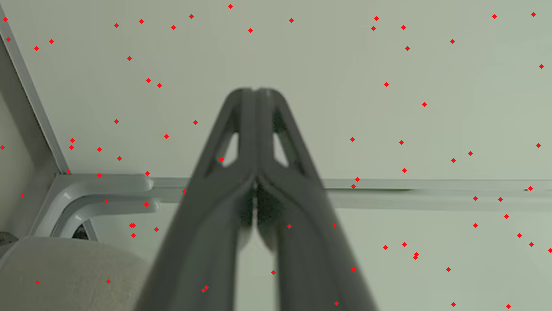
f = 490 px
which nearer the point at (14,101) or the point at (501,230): point at (14,101)
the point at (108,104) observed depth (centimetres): 81.8
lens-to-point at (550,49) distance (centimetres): 69.3
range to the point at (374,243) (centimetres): 100.6
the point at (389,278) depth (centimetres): 107.7
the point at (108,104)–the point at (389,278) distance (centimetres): 68.1
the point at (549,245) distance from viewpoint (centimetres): 98.2
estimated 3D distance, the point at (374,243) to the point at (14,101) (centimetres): 72.7
